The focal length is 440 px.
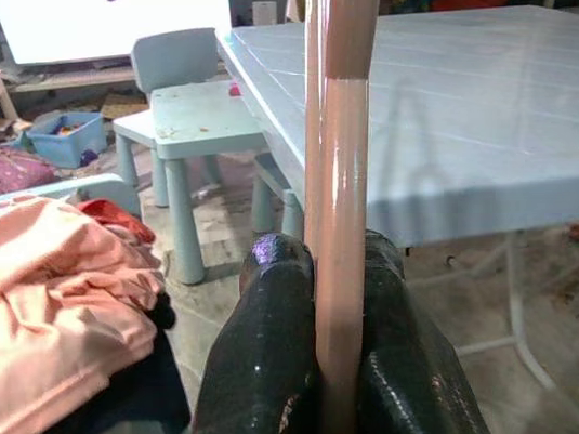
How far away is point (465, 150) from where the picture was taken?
0.357 metres

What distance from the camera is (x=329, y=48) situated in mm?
70

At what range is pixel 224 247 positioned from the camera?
138.9 centimetres

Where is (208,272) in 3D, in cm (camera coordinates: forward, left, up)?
(129.3, 24.0, -16.3)

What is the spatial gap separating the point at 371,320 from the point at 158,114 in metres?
1.248

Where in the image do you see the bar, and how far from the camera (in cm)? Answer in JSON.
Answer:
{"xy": [341, 187], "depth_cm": 6.7}

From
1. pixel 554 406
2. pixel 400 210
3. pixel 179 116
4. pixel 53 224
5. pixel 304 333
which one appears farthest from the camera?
pixel 179 116

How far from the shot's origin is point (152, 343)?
14.40 inches

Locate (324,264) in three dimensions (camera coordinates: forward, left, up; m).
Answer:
(0.063, -0.005, -0.007)

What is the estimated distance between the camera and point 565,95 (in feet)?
1.589

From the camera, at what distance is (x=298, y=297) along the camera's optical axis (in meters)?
0.068

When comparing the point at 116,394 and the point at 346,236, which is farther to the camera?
the point at 116,394

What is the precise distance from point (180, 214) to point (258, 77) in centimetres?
65.4

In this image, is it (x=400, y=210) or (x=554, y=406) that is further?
(x=554, y=406)

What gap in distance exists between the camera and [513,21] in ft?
2.932

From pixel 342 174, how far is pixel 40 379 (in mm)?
290

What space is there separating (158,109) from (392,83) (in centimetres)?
87.7

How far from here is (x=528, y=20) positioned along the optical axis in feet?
2.959
